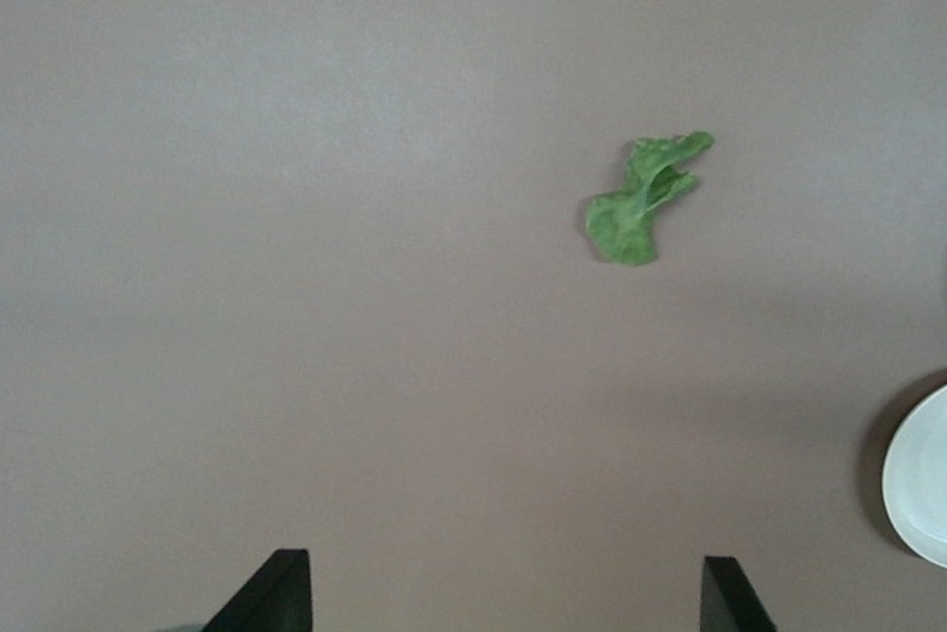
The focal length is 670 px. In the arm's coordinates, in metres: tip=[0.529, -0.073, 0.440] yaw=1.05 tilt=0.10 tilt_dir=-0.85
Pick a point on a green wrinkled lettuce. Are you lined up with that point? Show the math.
Green wrinkled lettuce: pixel (618, 217)
Going straight down, the gripper lands at: (554, 314)
Error right in the image ~ 0.056 m
Error up in the image ~ 0.085 m
Image right, in the arm's axes = (cos(yaw), sin(yaw)) = (cos(1.05), sin(1.05)) = (0.498, 0.867)
Image up, in the arm's axes = (-sin(yaw), cos(yaw)) = (-0.867, 0.498)
Move = error right * image right + error up * image up = 0.056 * (0.498, 0.867) + 0.085 * (-0.867, 0.498) = (-0.046, 0.091) m
Target = tip + move = (0.529, -0.073) + (-0.046, 0.091) = (0.483, 0.018) m
Length of the move = sqrt((-0.046)**2 + 0.091**2) = 0.102 m
Lined up (within 0.02 m)? 0.102 >= 0.02, so no
